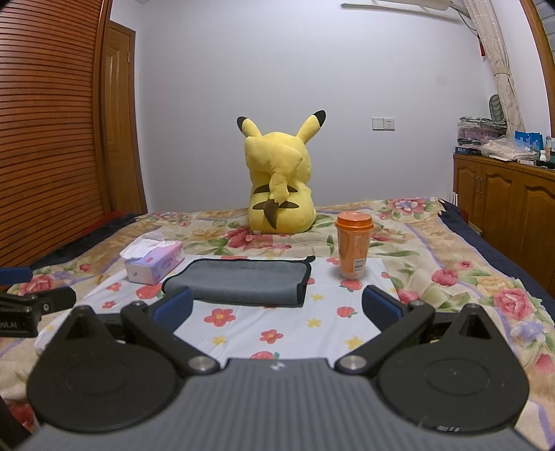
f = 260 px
The distance from the camera to the surface at [474, 157] is 1.28m.
The distance from the camera to the surface at [388, 337] is 0.07m.
The distance from the camera to the surface at [268, 84] is 1.63m.
The distance from the camera to the surface at [284, 173] is 0.80m.
The distance from the camera to the surface at [469, 299] is 0.41m.
